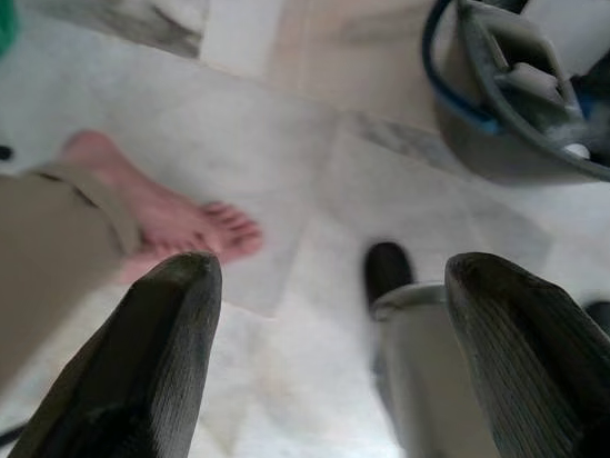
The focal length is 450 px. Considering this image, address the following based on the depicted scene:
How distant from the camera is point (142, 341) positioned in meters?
0.06

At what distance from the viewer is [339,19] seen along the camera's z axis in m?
0.65

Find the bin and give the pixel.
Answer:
(565, 69)

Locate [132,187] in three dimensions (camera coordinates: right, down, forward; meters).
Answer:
(-0.201, -0.049, 0.526)

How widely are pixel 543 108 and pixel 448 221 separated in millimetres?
260

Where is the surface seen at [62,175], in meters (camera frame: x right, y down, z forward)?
(-0.224, -0.050, 0.415)

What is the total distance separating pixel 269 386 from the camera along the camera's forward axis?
2.107 ft

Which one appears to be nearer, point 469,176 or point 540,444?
point 540,444

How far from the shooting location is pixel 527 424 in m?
0.07

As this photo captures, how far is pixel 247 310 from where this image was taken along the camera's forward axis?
64.9 centimetres

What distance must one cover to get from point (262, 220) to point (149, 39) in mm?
331

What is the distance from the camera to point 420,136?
0.63 metres

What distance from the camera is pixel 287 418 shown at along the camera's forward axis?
638 mm

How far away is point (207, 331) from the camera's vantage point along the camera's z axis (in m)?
0.09

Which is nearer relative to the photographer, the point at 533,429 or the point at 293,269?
the point at 533,429

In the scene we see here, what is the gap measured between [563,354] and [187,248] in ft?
1.89

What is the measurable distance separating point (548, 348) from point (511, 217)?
1.959 ft

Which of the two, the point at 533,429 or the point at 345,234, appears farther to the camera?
the point at 345,234
